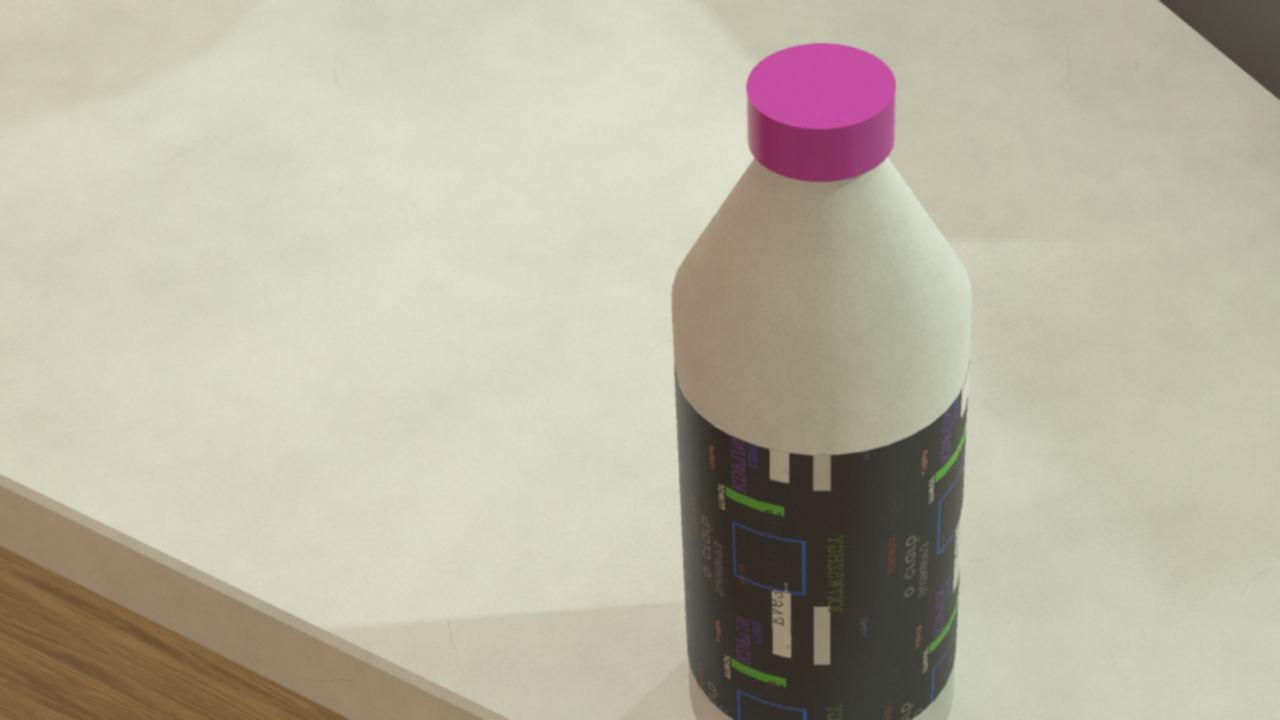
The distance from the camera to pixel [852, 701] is 615 mm.
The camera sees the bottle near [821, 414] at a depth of 558 mm.
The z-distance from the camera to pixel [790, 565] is 588 mm.
